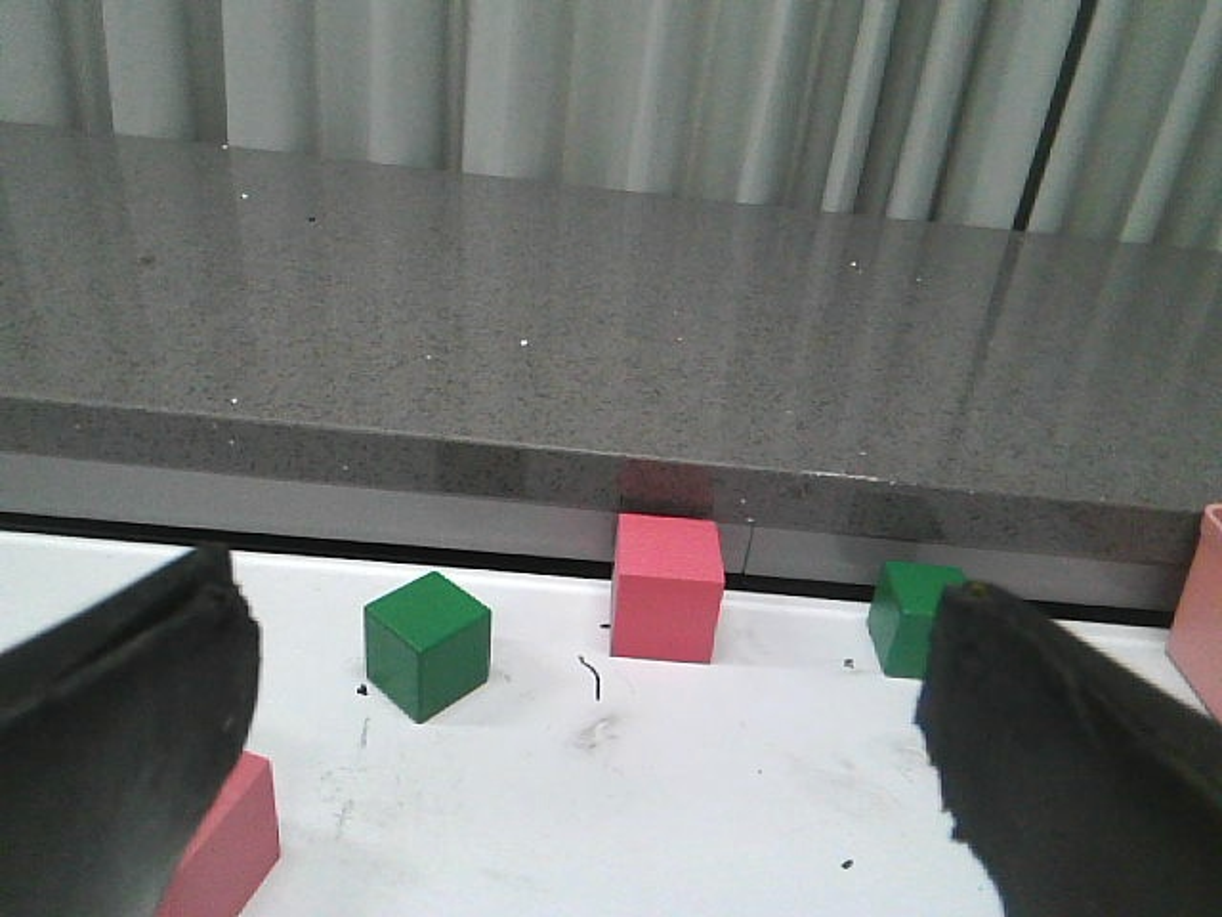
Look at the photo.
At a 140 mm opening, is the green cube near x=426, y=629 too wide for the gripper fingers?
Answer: No
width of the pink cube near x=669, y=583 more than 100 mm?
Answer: No
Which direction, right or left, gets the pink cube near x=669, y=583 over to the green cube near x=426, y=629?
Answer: Left
